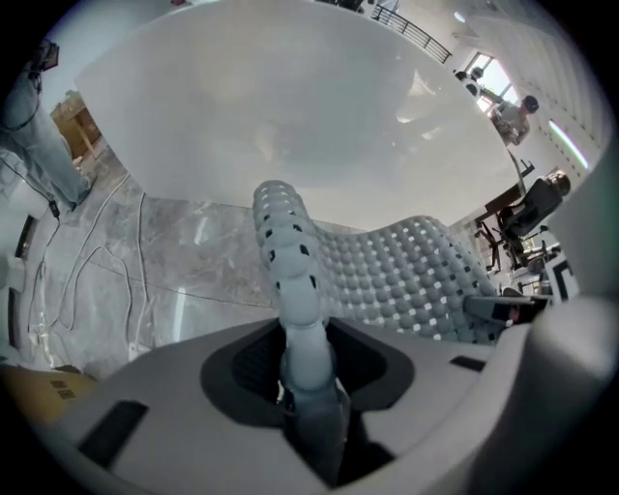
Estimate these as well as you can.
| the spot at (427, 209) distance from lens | 18 inches. |
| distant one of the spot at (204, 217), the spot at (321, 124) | The spot at (204, 217). |
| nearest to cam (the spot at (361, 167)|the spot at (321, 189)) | The spot at (361, 167). |
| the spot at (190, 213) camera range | 18 inches. |
